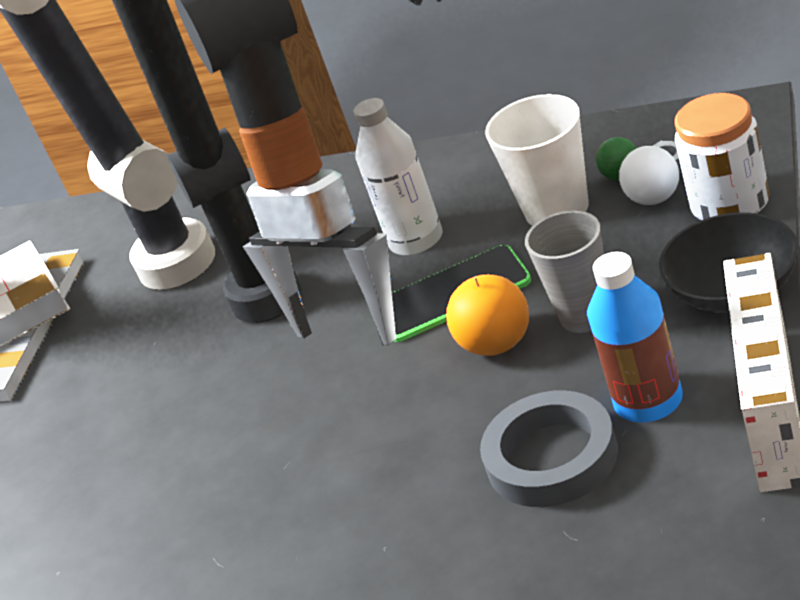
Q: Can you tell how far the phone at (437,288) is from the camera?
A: 1.49 m
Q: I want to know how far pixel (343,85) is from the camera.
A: 3.49 m
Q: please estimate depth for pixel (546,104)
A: 1.52 m
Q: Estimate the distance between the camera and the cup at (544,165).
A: 1.47 m
